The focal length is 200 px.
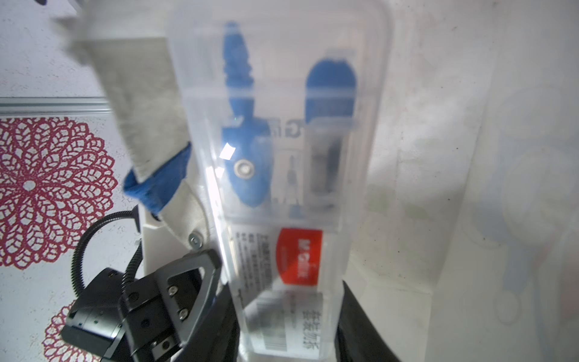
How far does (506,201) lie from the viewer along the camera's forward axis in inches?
7.11

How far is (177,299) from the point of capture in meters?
0.181

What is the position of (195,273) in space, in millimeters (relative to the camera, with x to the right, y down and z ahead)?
(-85, 83, 188)

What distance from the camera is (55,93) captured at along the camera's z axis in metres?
0.532

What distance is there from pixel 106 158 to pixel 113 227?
0.181 meters

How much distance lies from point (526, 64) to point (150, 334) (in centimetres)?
37.5

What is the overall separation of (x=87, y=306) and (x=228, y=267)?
263 millimetres

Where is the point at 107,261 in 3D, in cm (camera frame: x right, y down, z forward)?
(-48.8, 21.0, 54.8)

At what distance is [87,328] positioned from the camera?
214 mm

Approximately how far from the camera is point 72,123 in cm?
55.7

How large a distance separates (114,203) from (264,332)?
67.8 centimetres

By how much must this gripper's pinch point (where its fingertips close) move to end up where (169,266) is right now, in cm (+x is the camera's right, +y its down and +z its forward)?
(-10.7, 2.4, 8.8)

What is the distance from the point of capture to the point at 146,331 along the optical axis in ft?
0.580

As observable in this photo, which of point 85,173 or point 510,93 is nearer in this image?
point 510,93

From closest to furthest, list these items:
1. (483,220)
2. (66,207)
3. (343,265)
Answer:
(343,265) → (483,220) → (66,207)

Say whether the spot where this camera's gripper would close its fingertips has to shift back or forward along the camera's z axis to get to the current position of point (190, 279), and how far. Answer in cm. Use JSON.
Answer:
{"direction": "forward", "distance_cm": 9.3}

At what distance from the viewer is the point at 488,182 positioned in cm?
19.2

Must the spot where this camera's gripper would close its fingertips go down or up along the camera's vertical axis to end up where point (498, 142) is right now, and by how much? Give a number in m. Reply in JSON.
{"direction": "up", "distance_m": 0.080}

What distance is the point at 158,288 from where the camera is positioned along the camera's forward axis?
188 mm

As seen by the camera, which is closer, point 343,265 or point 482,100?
point 343,265

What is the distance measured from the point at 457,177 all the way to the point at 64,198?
2.763 feet

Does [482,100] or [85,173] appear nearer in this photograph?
[482,100]

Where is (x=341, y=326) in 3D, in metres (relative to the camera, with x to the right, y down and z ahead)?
(0.021, 0.053, 0.077)

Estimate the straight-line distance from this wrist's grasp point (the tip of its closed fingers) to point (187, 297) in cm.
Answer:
13.6

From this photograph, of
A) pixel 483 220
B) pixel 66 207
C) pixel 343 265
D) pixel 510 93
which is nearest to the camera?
pixel 343 265

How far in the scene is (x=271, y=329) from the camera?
0.078 meters

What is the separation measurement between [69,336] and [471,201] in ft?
1.447
